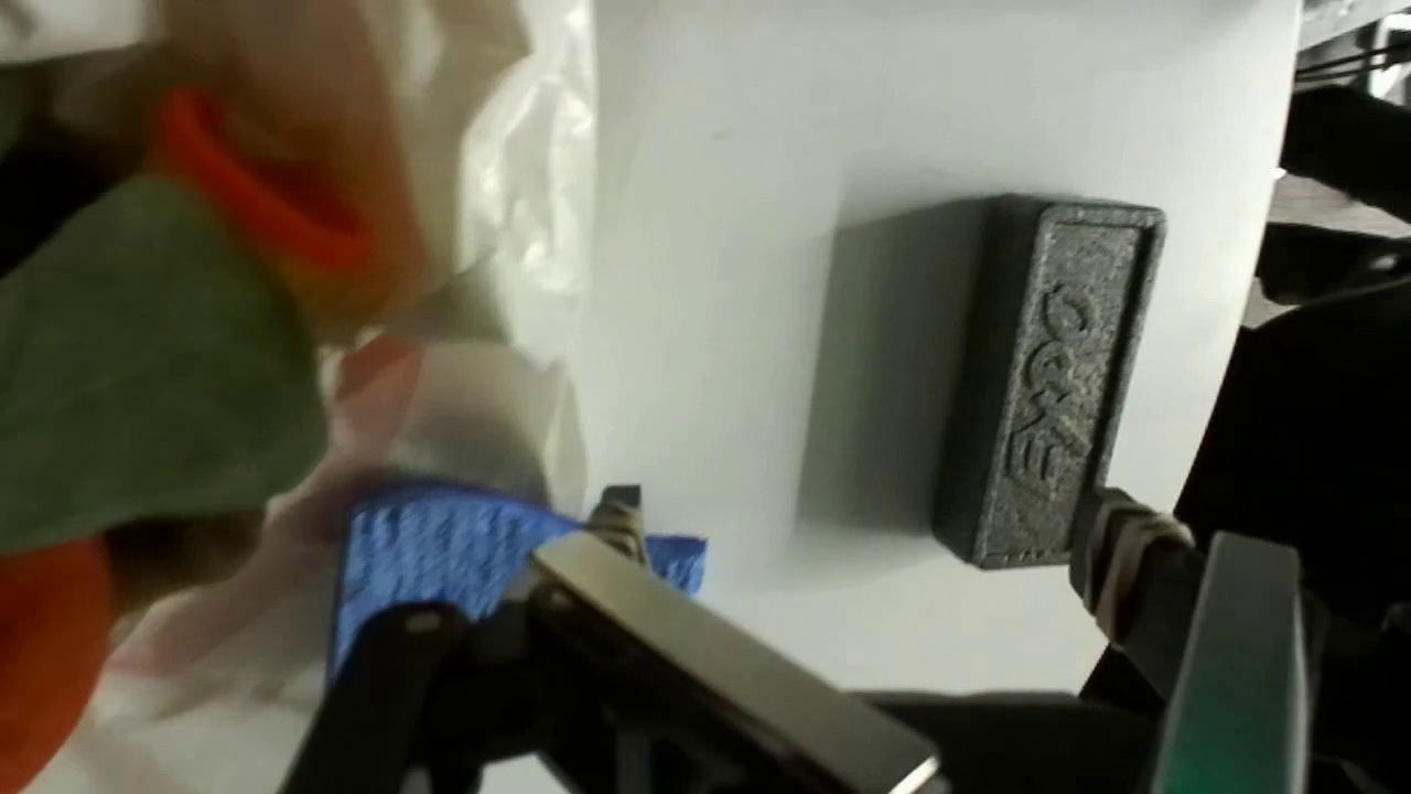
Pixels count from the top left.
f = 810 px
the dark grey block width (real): 53 mm.
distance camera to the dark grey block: 255 mm.
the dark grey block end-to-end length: 127 mm.
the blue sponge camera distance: 234 mm.
